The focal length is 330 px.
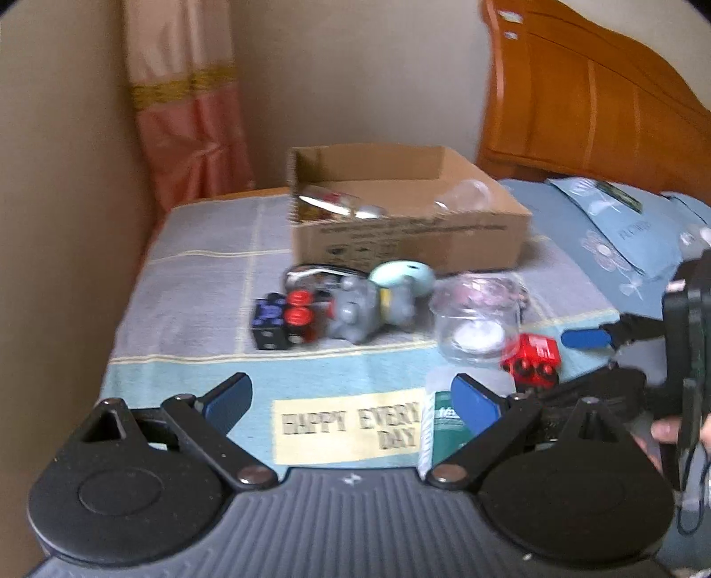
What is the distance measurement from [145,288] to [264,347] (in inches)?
6.49

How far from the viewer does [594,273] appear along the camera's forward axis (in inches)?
21.30

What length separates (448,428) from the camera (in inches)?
6.87

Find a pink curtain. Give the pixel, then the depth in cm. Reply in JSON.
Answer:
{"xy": [187, 125], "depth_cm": 54.6}

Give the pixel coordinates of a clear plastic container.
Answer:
(478,320)

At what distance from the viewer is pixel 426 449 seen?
17.5 centimetres

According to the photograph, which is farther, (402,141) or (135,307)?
(402,141)

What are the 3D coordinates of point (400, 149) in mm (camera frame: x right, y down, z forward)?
(76, -231, 474)

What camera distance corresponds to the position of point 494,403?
10.0cm

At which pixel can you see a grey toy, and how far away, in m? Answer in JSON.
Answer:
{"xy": [356, 311], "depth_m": 0.259}

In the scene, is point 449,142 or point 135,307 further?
point 449,142

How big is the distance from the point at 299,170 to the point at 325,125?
0.524 m

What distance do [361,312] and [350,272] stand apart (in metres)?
0.055

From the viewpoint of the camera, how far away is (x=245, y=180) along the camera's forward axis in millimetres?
776

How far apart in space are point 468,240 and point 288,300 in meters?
0.183

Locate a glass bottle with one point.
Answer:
(338, 207)

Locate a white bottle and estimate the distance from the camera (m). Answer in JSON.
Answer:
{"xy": [445, 423], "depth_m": 0.177}

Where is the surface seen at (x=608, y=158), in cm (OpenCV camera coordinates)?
(85.9, -46.5, 78.3)

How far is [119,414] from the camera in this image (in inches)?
2.83

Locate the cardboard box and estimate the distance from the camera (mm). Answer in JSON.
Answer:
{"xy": [409, 240], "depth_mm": 300}

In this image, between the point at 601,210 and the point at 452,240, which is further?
the point at 601,210

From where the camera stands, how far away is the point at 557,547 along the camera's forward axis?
34mm

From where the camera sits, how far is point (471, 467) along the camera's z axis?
61 mm
